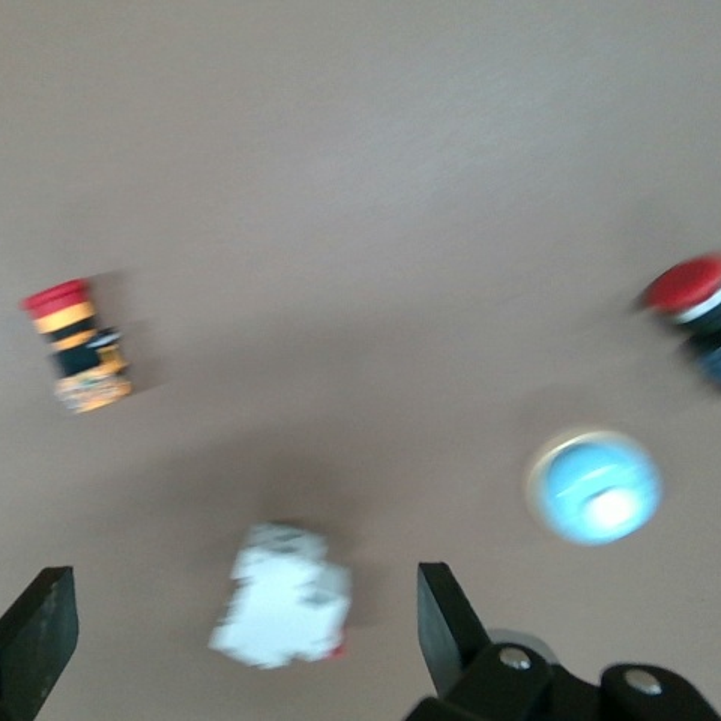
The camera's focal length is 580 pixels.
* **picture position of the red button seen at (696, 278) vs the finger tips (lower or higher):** Higher.
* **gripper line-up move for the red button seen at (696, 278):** Right by 226 mm, up by 87 mm.
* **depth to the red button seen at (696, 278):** 299 mm.
